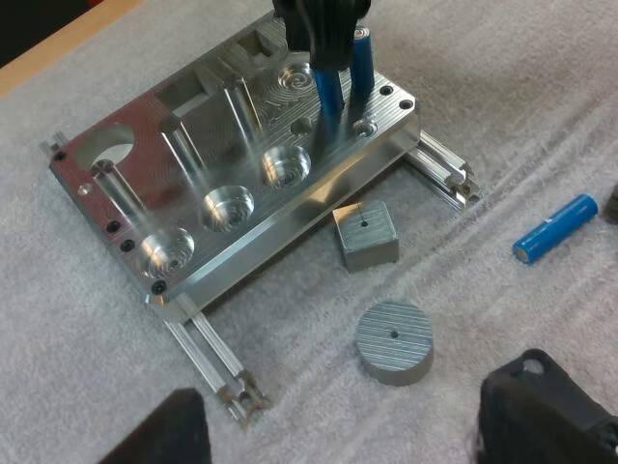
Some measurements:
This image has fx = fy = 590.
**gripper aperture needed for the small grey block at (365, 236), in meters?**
0.042 m

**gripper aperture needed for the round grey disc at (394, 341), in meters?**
0.049 m

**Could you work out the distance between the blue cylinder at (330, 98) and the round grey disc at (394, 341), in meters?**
0.186 m

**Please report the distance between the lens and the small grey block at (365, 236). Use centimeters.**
42.1 cm

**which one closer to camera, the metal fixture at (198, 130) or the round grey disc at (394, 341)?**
The round grey disc

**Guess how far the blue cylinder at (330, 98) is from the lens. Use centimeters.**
43.8 cm

